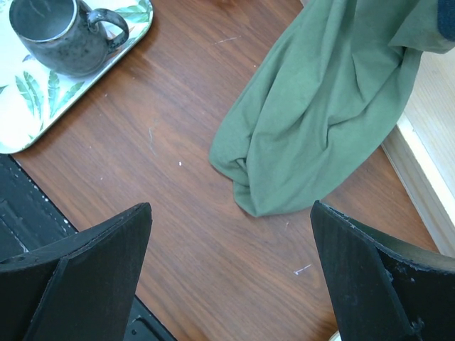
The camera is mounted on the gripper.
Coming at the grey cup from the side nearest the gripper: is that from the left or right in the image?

right

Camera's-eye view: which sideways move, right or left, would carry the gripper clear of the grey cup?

right

